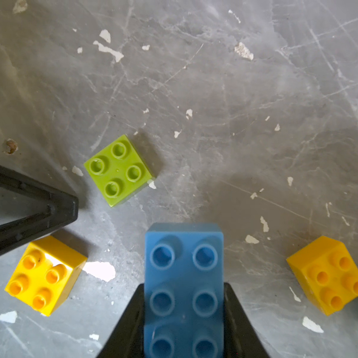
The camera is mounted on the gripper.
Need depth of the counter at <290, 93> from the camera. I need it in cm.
about 15.1 centimetres
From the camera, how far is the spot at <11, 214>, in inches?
about 5.7 inches
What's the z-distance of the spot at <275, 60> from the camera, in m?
about 0.151 metres
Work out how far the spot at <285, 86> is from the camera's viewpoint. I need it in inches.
about 5.9 inches
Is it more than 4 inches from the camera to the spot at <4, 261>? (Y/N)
Y
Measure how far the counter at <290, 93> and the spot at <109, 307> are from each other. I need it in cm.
about 19.9 centimetres
